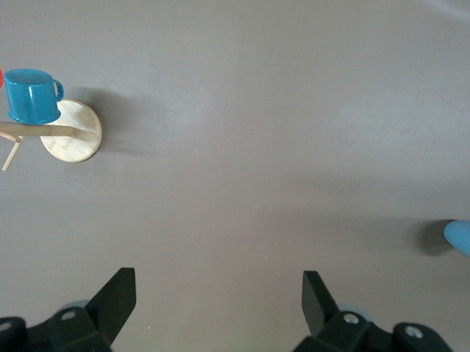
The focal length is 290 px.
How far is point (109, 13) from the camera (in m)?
0.57
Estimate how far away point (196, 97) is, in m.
0.59
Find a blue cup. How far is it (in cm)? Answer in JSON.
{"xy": [31, 95], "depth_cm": 45.3}
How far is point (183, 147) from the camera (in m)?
0.61
